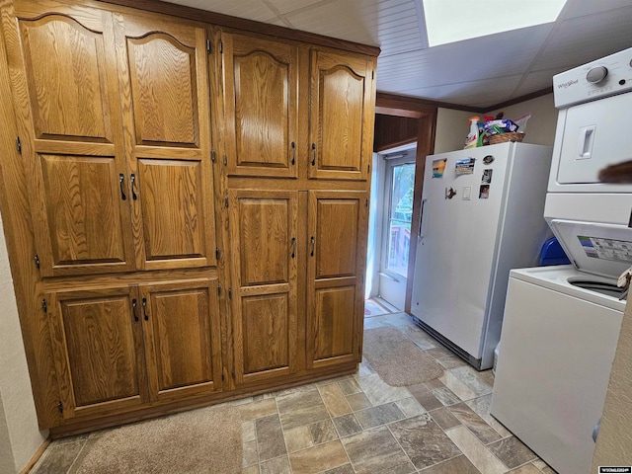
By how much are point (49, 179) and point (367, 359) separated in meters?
2.35

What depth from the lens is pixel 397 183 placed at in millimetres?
3635

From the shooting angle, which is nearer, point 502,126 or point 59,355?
point 59,355

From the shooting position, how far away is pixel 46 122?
1.23m

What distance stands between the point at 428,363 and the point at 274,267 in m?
1.56

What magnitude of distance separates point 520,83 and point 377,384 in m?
2.60

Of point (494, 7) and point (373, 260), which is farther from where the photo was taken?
point (373, 260)

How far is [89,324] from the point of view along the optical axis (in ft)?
4.58

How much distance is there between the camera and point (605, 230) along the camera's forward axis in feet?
4.17

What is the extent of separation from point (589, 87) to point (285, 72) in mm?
1505

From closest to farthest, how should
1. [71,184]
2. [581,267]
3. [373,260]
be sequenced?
[71,184]
[581,267]
[373,260]

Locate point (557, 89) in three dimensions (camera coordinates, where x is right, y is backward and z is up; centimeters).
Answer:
(126, -140, 77)

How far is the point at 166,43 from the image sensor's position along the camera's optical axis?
1.32m

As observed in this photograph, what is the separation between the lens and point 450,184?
7.61 ft

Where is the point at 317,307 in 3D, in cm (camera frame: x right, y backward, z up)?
(1, -182, -48)

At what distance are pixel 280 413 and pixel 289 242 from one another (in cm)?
108

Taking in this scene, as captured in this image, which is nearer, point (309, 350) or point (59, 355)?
point (59, 355)

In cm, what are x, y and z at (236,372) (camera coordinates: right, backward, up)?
(-51, -171, -87)

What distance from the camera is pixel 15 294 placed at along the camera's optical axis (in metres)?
1.27

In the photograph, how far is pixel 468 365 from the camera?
219 centimetres

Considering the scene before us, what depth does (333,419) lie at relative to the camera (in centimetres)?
165

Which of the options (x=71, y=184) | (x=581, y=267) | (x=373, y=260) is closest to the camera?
(x=71, y=184)

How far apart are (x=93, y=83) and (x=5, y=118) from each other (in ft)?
1.25
